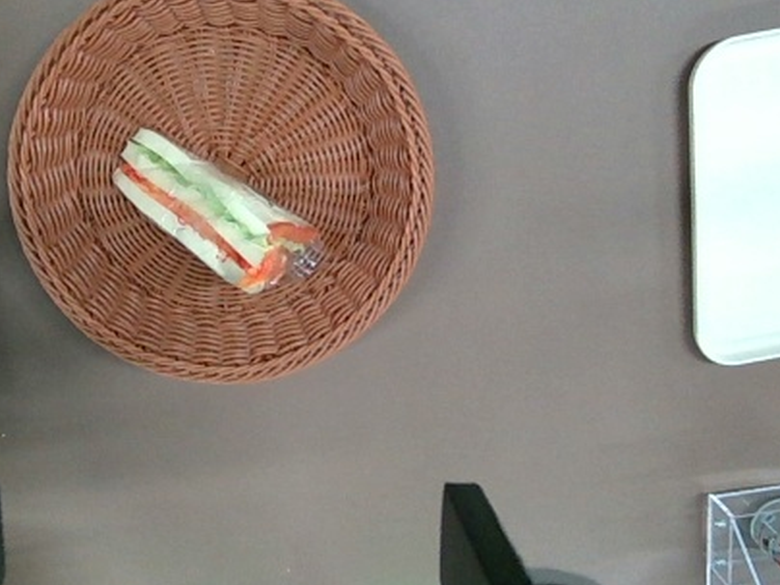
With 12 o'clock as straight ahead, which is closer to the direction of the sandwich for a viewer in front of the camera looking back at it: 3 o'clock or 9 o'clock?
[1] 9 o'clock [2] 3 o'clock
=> [2]
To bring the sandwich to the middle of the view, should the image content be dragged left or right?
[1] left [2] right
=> [2]
